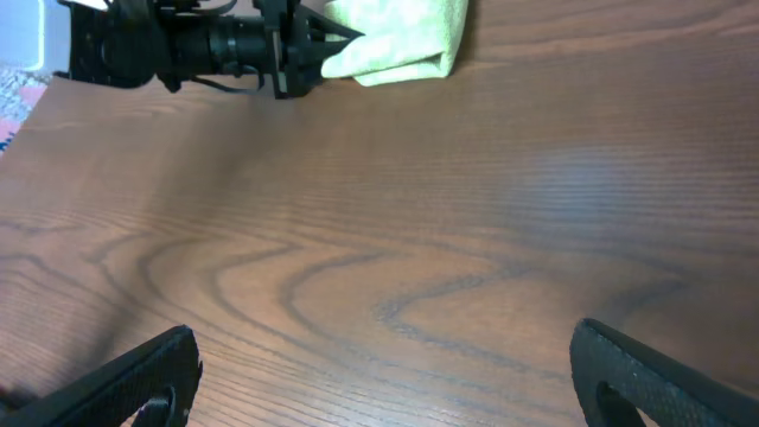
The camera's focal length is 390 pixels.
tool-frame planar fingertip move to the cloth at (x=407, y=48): right by 26 mm, then up by 62 mm
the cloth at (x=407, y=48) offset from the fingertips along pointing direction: 304 mm
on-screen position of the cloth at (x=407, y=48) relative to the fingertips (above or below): above
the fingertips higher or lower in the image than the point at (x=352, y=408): higher
